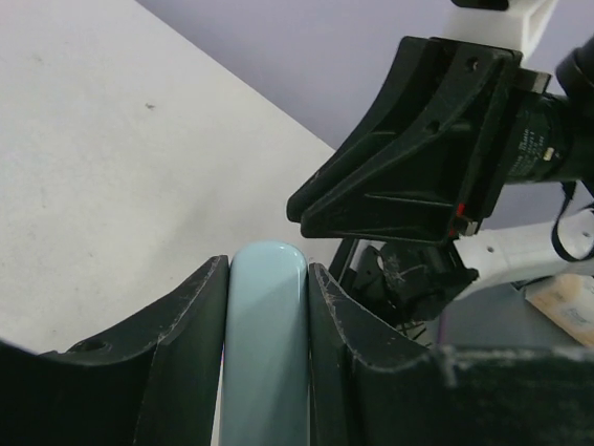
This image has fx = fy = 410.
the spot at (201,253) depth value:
18in
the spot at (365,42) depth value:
24in
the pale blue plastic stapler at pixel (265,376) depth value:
5in
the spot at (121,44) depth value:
23in
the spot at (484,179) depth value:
8in
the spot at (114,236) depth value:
16in
